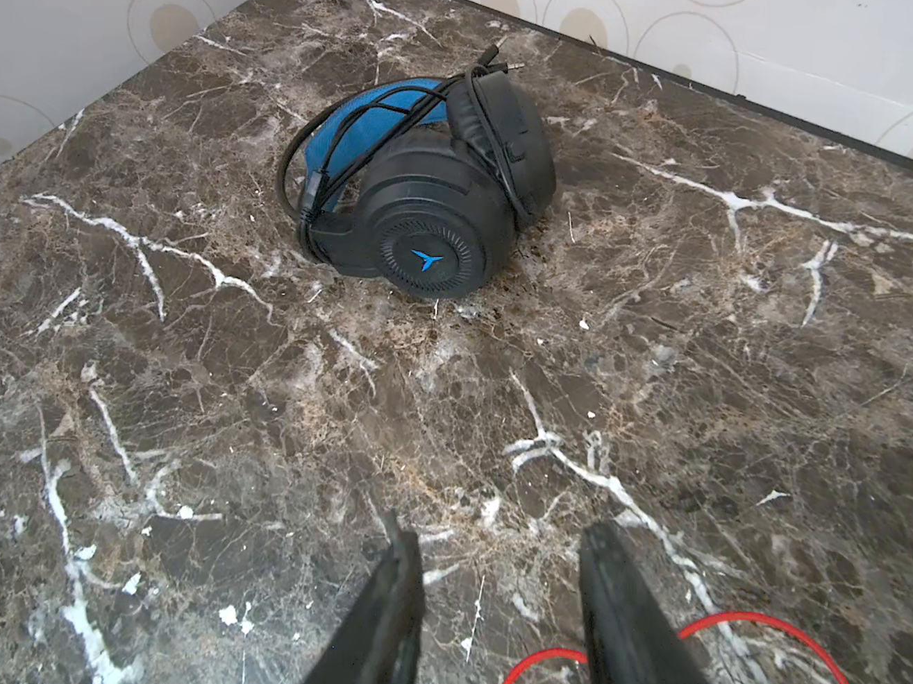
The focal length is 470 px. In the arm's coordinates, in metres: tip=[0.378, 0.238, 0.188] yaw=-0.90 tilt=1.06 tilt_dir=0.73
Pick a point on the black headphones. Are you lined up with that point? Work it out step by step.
Black headphones: pixel (455, 189)
Where the gripper would land, going straight down: (534, 591)
Gap right in the picture ≈ -0.032 m
Gap up in the picture ≈ 0.176 m
Picture right, in the arm's axes = (cos(yaw), sin(yaw)) = (cos(-0.90), sin(-0.90)) = (0.622, -0.783)
Picture up, in the arm's axes = (-sin(yaw), cos(yaw)) = (0.783, 0.622)
Move = gap right × picture right + gap up × picture up = -0.032 × (0.622, -0.783) + 0.176 × (0.783, 0.622) = (0.118, 0.135) m
Goal = tip + move = (0.378, 0.238) + (0.118, 0.135) = (0.496, 0.373) m
Length of the move = √(0.118² + 0.135²) = 0.179 m
Lined up (within 0.02 m)? 0.179 ≥ 0.02, so no
